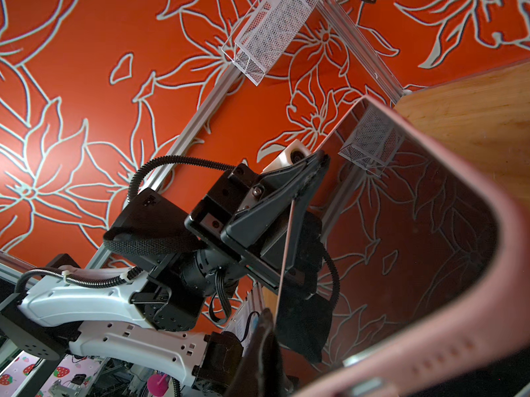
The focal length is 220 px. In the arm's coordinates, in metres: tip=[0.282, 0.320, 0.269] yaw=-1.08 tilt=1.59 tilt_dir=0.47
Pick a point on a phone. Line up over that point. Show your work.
Phone: at (515, 375)
Spot straight below the gripper: below the image
Gap right in the image ≈ 0.034 m
Gap up in the image ≈ 0.050 m
Image right, in the arm's axes = (cos(yaw), sin(yaw)) = (cos(-1.08), sin(-1.08)) = (0.471, -0.882)
Image up, in the arm's axes = (-sin(yaw), cos(yaw)) = (0.882, 0.471)
Move = gap right * image right + gap up * image up = 0.034 * (0.471, -0.882) + 0.050 * (0.882, 0.471) = (0.060, -0.006) m
Goal = tip + move = (0.282, 0.320) + (0.060, -0.006) = (0.342, 0.314) m
Distance to move = sqrt(0.060^2 + (-0.006)^2) = 0.060 m
Lined up before moving (within 0.02 m)? 0.060 >= 0.02, so no
